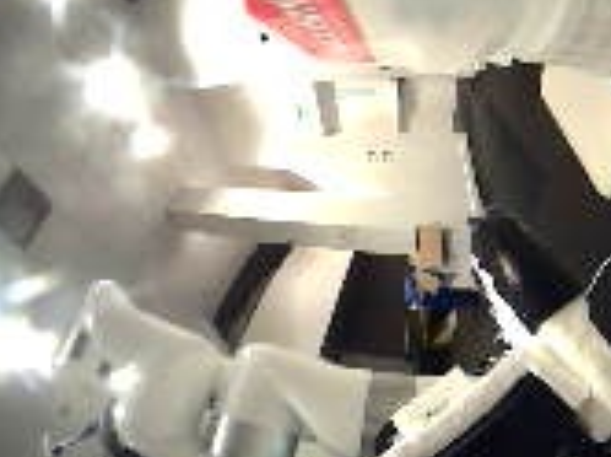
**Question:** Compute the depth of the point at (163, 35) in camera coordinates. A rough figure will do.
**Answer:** Roughly 270 centimetres.

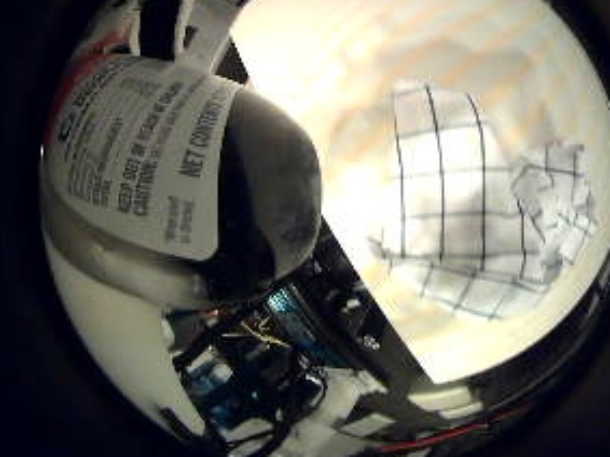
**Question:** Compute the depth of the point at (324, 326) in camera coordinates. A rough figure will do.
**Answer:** Roughly 33 centimetres.

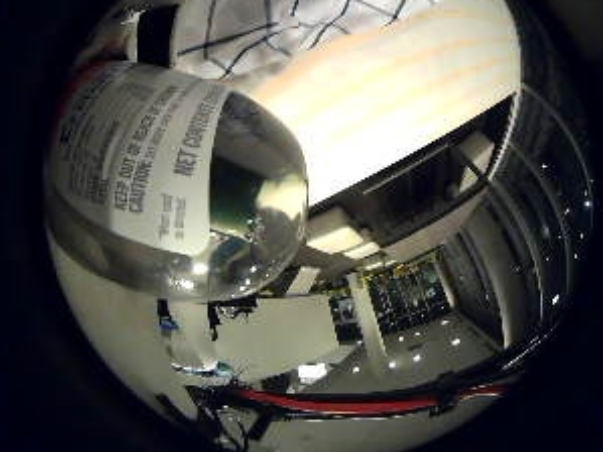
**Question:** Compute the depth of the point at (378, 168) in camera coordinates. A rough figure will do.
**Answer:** Roughly 31 centimetres.

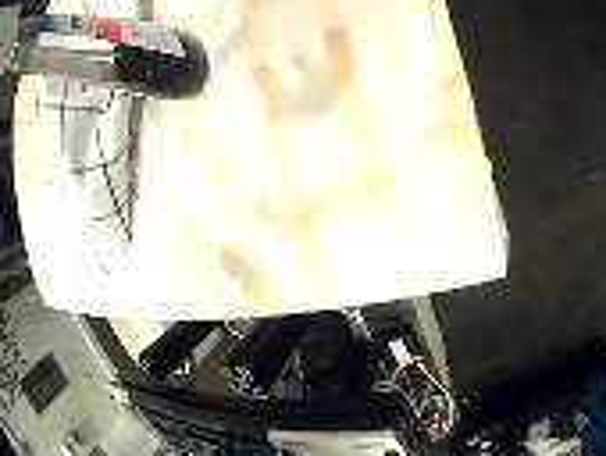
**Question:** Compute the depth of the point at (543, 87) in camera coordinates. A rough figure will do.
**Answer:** Roughly 48 centimetres.

